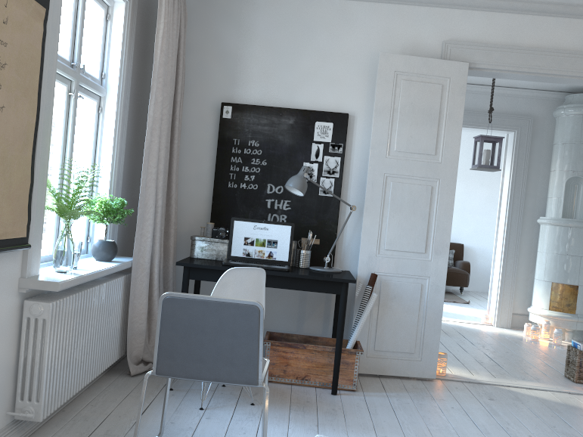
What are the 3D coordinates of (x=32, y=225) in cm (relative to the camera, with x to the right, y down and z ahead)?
(-116, 3, 297)

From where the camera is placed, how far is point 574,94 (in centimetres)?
760

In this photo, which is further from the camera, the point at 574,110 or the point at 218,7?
the point at 574,110

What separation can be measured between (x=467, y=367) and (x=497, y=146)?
2.12 meters

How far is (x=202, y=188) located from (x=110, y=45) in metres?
1.32

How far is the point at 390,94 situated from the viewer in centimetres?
486

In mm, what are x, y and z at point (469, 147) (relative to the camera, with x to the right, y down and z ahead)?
(3138, -1248, 11978)

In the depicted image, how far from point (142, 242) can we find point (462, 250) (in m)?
8.49

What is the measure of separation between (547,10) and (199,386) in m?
3.61

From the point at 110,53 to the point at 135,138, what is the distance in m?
0.71

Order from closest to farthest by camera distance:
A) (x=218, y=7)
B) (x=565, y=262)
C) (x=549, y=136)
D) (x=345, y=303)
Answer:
(x=345, y=303) → (x=218, y=7) → (x=565, y=262) → (x=549, y=136)

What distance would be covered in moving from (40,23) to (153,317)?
2.17m

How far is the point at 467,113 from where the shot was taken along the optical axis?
26.1 feet

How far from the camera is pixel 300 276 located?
4.27 m

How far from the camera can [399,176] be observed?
4.89 meters

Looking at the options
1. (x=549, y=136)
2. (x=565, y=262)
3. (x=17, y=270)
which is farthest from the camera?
(x=549, y=136)

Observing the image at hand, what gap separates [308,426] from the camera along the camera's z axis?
3.65m

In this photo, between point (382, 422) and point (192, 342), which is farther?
point (382, 422)

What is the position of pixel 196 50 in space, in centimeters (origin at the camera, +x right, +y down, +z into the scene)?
(-71, -126, 504)

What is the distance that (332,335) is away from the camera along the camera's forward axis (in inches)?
191

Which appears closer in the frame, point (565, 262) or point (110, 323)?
point (110, 323)

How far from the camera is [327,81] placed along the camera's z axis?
5.03 metres

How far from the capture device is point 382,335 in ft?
16.1
